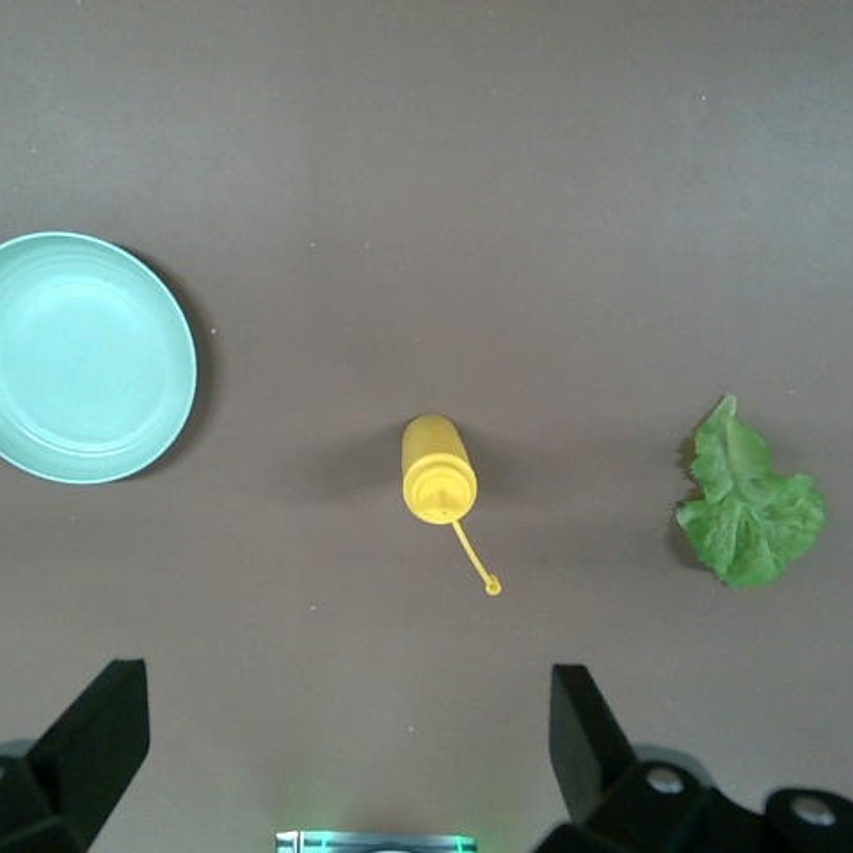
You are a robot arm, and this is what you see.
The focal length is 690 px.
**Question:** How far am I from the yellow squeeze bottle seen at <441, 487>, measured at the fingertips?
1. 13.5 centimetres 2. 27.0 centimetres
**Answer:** 2.

